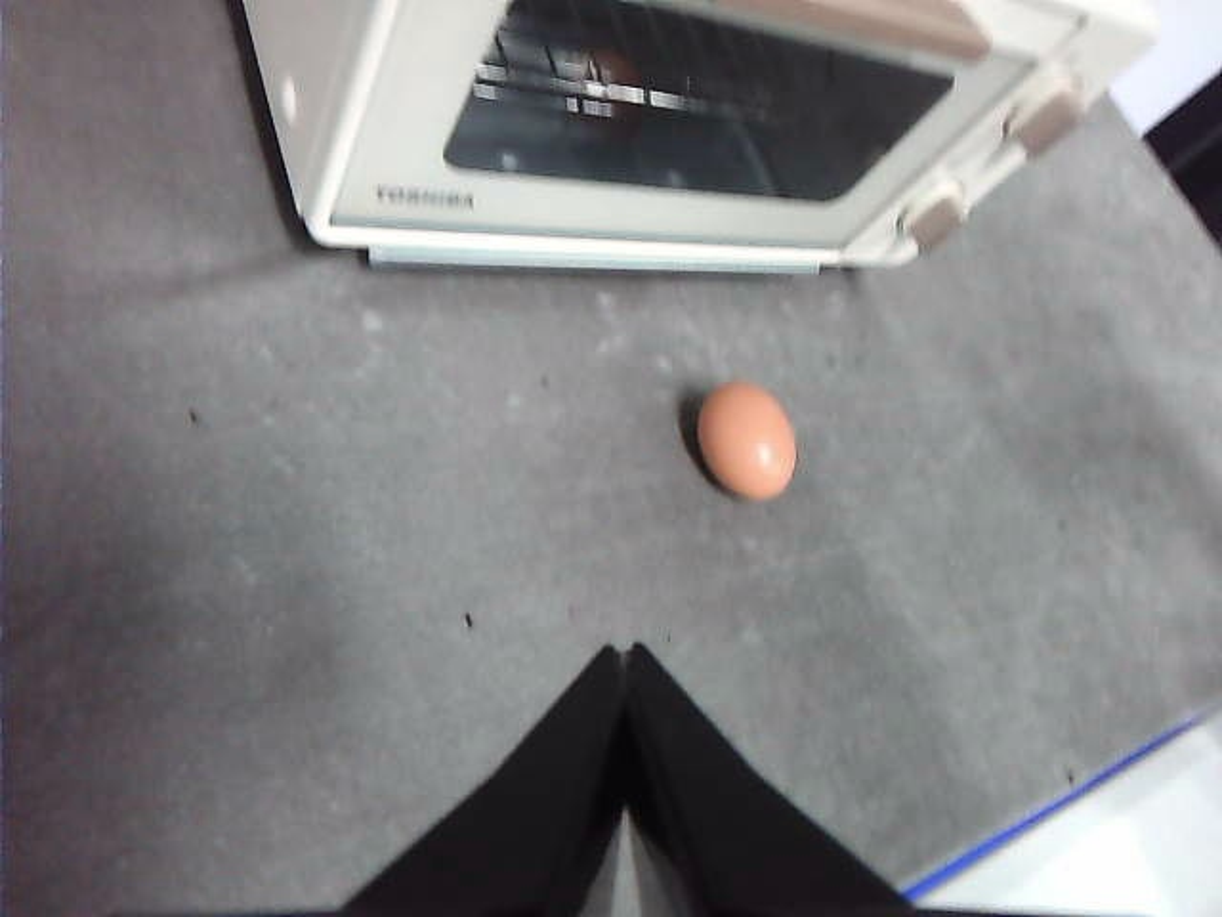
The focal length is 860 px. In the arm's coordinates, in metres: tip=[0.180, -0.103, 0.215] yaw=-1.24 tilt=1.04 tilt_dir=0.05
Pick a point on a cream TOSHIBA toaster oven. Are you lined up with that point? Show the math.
Cream TOSHIBA toaster oven: pixel (860, 125)
Where the gripper would land if it went straight down: (351, 897)
Offset right in the image ≈ 0.149 m
Offset up in the image ≈ 0.311 m
Image right, in the arm's axes = (cos(yaw), sin(yaw)) = (cos(-1.24), sin(-1.24)) = (0.325, -0.946)
Image up, in the arm's axes = (-sin(yaw), cos(yaw)) = (0.946, 0.325)
Move = offset right × image right + offset up × image up = 0.149 × (0.325, -0.946) + 0.311 × (0.946, 0.325) = (0.343, -0.040) m
New position = tip + move = (0.180, -0.103) + (0.343, -0.040) = (0.523, -0.143) m
Length of the move = √(0.343² + (-0.040)²) = 0.345 m
Lined up (within 0.02 m)? 0.345 ≥ 0.02, so no
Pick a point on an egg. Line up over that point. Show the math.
Egg: pixel (745, 430)
Where the gripper would land if it went straight down: (351, 897)
Offset right in the image ≈ 0.143 m
Offset up in the image ≈ 0.205 m
Image right, in the arm's axes = (cos(yaw), sin(yaw)) = (cos(-1.24), sin(-1.24)) = (0.325, -0.946)
Image up, in the arm's axes = (-sin(yaw), cos(yaw)) = (0.946, 0.325)
Move = offset right × image right + offset up × image up = 0.143 × (0.325, -0.946) + 0.205 × (0.946, 0.325) = (0.240, -0.069) m
New position = tip + move = (0.180, -0.103) + (0.240, -0.069) = (0.420, -0.172) m
Length of the move = √(0.240² + (-0.069)²) = 0.250 m
Lined up already (within 0.02 m)? 0.250 ≥ 0.02, so no
